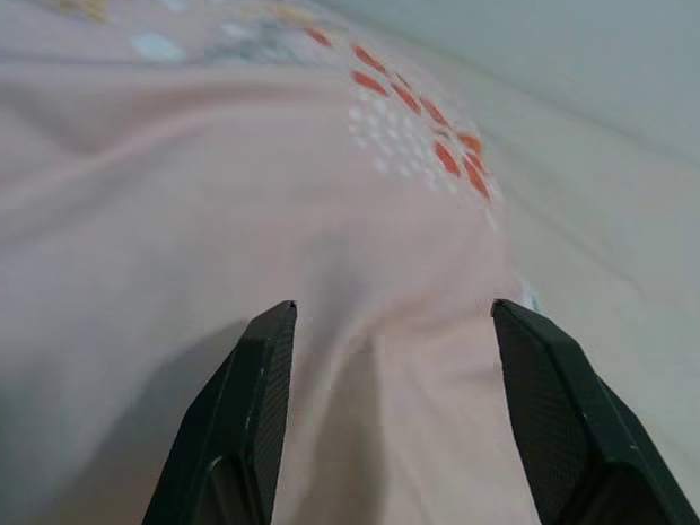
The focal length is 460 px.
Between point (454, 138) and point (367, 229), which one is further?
point (454, 138)

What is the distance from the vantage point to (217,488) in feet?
0.22

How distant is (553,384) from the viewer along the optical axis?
0.08 meters

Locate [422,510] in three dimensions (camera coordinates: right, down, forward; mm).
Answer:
(22, 74, 137)

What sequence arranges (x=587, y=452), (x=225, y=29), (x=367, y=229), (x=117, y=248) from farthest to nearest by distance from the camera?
(x=225, y=29)
(x=367, y=229)
(x=117, y=248)
(x=587, y=452)

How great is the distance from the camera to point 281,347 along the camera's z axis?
0.09 meters

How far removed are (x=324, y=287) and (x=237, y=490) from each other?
8.4 cm

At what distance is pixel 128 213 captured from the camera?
0.13 meters

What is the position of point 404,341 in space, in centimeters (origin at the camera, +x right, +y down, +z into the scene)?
(1.9, 2.8, 16.2)

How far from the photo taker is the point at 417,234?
191 millimetres

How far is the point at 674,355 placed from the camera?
1.336 feet

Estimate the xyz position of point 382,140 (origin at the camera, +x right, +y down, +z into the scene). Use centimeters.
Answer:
(1.5, -5.7, 21.1)

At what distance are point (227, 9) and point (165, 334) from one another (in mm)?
213

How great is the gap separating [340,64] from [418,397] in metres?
0.18

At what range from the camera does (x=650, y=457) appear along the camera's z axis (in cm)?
6.6

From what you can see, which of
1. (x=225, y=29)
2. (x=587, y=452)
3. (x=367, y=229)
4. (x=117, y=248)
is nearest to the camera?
(x=587, y=452)

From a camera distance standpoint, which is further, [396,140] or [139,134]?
[396,140]

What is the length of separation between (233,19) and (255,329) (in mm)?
219

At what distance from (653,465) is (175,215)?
12.7 centimetres

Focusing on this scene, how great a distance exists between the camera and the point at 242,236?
0.473ft

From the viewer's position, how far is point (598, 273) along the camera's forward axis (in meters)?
0.47

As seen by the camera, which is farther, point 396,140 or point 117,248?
point 396,140
